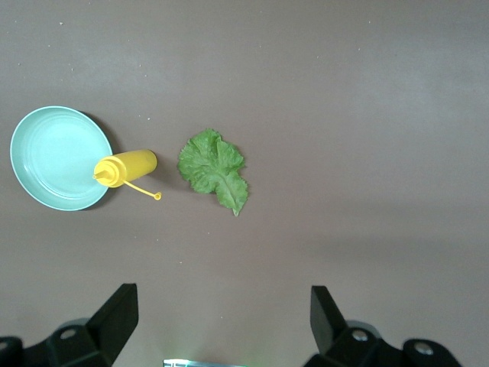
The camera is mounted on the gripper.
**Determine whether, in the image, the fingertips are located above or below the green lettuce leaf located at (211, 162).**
below

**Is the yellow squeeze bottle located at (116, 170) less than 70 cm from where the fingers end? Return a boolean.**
true

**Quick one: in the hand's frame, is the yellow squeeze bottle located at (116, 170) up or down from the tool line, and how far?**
up: 5.0 cm

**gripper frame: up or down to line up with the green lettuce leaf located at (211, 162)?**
up

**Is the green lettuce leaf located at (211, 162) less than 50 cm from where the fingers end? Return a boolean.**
true

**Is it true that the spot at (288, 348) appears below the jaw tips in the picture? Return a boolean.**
true

